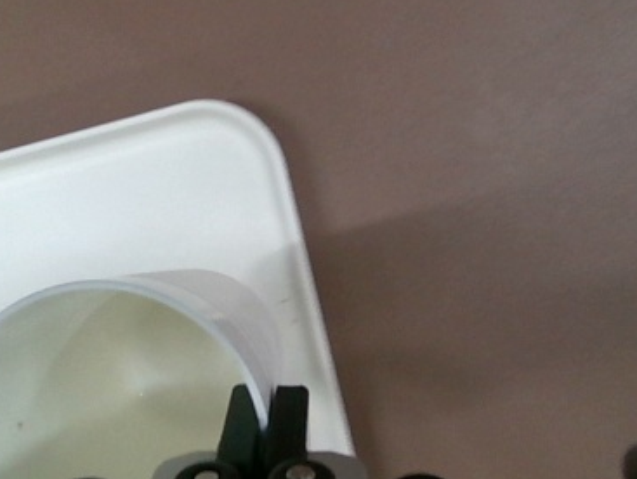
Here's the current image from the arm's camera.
Question: I want to know how far the cup near (101, 400) is from the surface at (110, 471).
(A) 2.1 cm
(B) 3.4 cm
Answer: A

Question: I'd like the distance from the camera to the cup near (101, 400).
(A) 20.6 cm
(B) 10.2 cm
Answer: A

Question: camera to the surface at (110, 471) distance pls
(A) 19.7 cm
(B) 10.0 cm
Answer: A

Question: At what distance from the camera does the surface at (478, 56) appear?
(A) 53.2 cm
(B) 26.2 cm
(C) 107.8 cm
Answer: B

Question: How far is the surface at (439, 106) from where the picture was taken?
(A) 48.0 cm
(B) 26.5 cm
Answer: B

Question: Between the surface at (478, 56) and the surface at (328, 223), how far is it?
(A) 1.9 cm
(B) 8.9 cm
(C) 4.1 cm
Answer: B

Question: Which is closer: the surface at (252, 294), the surface at (236, 441)?
(A) the surface at (252, 294)
(B) the surface at (236, 441)
Answer: B

